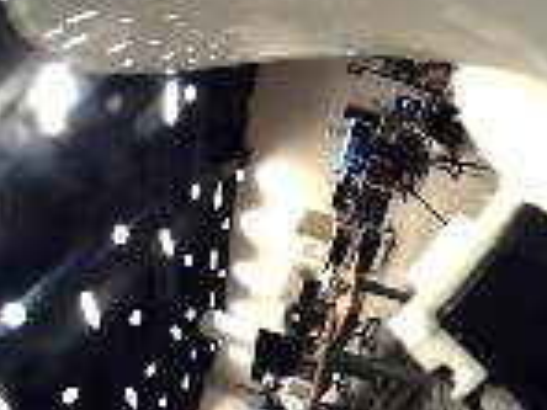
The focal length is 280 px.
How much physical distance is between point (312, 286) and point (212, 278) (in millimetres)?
2773

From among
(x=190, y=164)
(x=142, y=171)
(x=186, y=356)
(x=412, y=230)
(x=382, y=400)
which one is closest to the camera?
(x=382, y=400)

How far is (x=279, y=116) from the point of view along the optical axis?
6.451 m

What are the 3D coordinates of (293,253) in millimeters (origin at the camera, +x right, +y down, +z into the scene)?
(461, 1158, 6742)

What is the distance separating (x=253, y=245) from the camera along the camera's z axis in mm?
7231

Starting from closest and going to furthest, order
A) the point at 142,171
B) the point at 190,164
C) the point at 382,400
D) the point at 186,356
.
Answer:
the point at 382,400 < the point at 142,171 < the point at 190,164 < the point at 186,356

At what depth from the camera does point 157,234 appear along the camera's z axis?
5.060 m

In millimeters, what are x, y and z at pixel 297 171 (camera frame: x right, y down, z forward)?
(528, -759, 6423)

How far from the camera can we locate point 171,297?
5.879m

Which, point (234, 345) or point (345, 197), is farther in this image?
point (234, 345)

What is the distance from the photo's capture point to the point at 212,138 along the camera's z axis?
5828 mm

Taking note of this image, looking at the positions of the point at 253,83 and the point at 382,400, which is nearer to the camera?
the point at 382,400

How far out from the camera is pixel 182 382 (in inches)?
267.37

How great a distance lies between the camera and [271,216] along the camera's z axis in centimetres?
687.8

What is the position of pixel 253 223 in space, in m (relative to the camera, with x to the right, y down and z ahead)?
(-0.522, 0.462, 7.142)

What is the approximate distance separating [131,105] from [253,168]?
11.704 ft

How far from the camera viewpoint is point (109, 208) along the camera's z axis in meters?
3.900

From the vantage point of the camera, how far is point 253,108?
673.4cm

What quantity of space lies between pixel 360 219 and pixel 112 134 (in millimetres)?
4401

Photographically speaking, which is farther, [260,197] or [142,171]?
[260,197]

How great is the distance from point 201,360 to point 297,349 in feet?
22.666

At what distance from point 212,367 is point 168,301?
3419 millimetres

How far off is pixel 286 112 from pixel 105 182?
4.120 m
